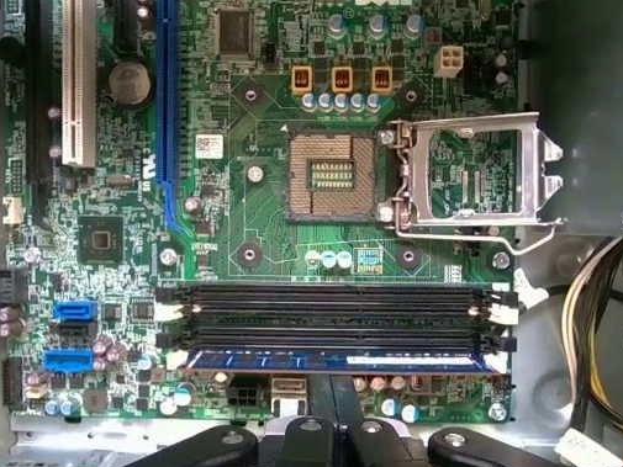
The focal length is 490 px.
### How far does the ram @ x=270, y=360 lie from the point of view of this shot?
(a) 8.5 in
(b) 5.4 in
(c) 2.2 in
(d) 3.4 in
(a) 8.5 in

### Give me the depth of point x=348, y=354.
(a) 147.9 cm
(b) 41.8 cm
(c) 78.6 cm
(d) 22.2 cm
(d) 22.2 cm

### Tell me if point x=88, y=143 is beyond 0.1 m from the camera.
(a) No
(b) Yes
(b) Yes

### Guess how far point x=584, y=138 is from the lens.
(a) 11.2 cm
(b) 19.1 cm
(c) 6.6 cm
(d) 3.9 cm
(b) 19.1 cm

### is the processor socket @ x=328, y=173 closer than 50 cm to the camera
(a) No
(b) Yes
(b) Yes

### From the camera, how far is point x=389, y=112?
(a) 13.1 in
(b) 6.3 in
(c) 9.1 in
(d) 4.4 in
(c) 9.1 in

